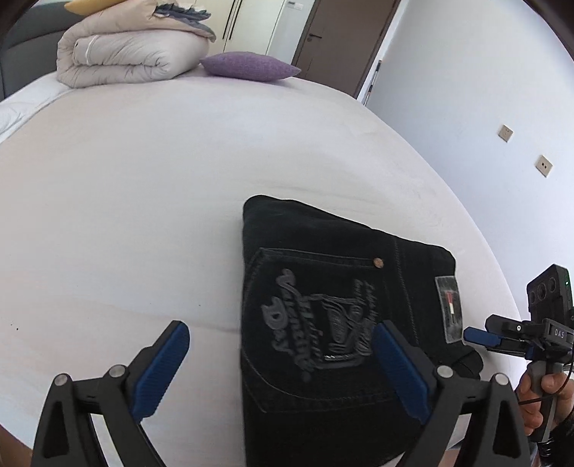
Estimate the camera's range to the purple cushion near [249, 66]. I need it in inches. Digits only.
33.4
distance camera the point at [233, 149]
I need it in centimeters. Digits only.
37.3
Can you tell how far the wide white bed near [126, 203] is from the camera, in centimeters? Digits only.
22.9
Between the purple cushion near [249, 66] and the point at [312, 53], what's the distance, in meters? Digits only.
2.303
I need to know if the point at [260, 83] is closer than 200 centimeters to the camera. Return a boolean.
true
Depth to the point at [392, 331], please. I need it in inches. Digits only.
3.6
